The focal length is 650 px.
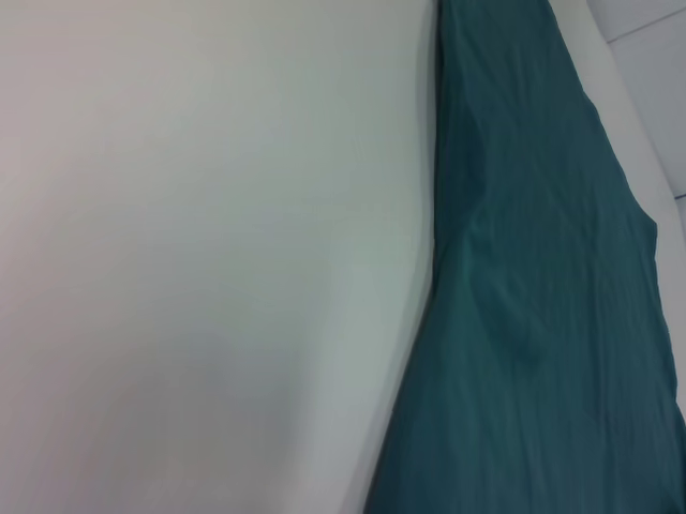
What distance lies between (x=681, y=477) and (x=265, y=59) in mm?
586

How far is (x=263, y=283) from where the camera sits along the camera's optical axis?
0.201 m

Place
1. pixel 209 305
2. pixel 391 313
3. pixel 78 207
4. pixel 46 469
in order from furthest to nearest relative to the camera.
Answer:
pixel 391 313
pixel 209 305
pixel 78 207
pixel 46 469

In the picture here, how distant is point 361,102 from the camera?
0.291 metres

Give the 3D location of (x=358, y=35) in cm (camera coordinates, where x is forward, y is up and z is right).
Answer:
(30.8, 10.6, 1.0)

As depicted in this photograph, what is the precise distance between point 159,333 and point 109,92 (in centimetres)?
6.5

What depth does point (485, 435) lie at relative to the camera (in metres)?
0.295

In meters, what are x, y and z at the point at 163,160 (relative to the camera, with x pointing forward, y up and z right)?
(0.181, 0.028, -0.048)

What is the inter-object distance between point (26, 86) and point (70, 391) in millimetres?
71

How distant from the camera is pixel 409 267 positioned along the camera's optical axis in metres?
0.286

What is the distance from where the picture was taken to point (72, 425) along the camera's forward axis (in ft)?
0.453

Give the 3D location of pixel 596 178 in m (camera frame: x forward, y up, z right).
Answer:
(0.668, 0.085, 0.264)

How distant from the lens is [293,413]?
197mm

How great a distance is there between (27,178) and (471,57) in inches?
13.74

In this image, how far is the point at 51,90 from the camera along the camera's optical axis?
0.157m

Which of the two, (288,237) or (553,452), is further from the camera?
(553,452)

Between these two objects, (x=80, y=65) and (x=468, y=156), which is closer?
(x=80, y=65)

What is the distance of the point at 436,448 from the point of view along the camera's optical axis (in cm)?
24.7

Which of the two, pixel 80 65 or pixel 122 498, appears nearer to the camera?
pixel 122 498

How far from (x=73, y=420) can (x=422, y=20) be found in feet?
1.051

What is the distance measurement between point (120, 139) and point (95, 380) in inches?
2.48

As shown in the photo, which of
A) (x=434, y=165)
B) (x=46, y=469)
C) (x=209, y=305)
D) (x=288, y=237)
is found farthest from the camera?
(x=434, y=165)

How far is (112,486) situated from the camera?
14.2cm
